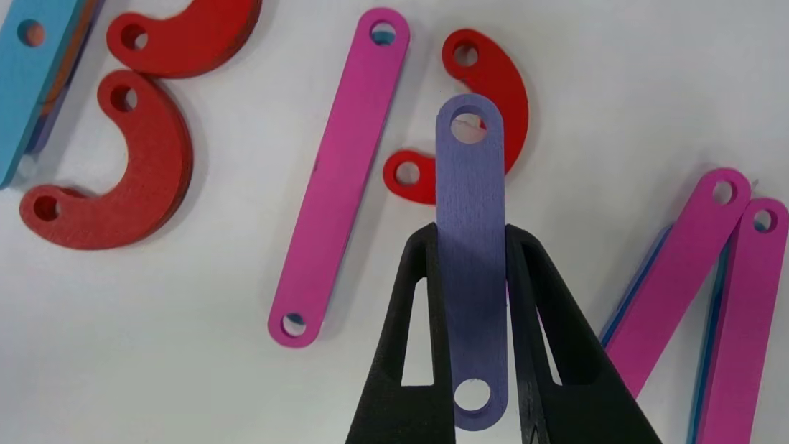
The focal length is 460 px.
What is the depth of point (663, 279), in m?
0.183
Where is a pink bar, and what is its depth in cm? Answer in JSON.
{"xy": [375, 59], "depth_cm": 16.9}
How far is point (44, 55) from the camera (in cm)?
16.3
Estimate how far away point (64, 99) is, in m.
0.176
